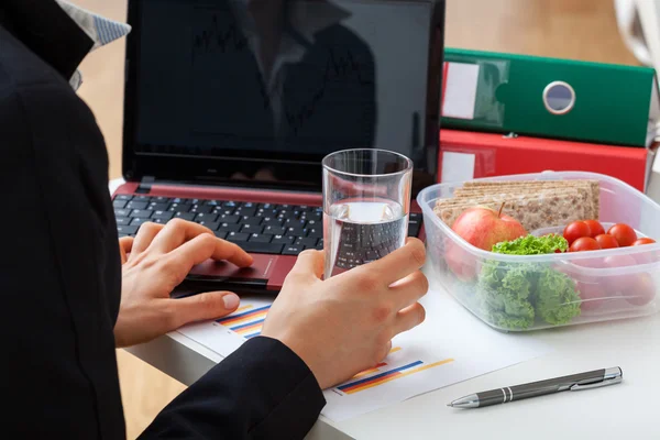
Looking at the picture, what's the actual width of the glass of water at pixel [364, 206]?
~2.6 inches
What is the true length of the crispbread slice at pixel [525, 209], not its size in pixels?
~5.0 inches
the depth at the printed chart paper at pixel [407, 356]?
~37.0 inches
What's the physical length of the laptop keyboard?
~10.8 inches
